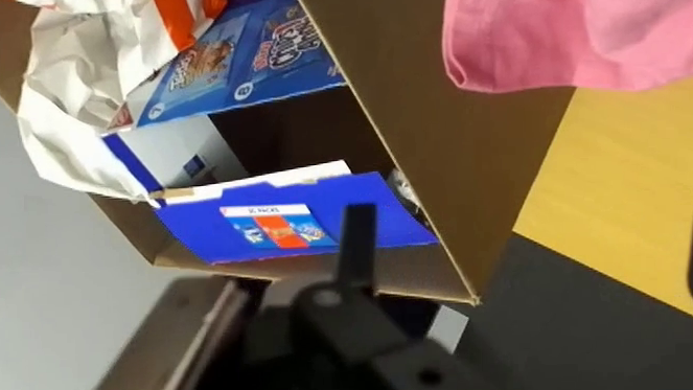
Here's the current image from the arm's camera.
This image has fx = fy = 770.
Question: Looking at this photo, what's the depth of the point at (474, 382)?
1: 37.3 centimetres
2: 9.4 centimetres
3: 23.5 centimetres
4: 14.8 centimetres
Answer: 2

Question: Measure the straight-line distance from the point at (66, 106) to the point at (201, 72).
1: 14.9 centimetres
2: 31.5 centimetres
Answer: 1

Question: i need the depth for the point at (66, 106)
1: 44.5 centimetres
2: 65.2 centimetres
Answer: 2

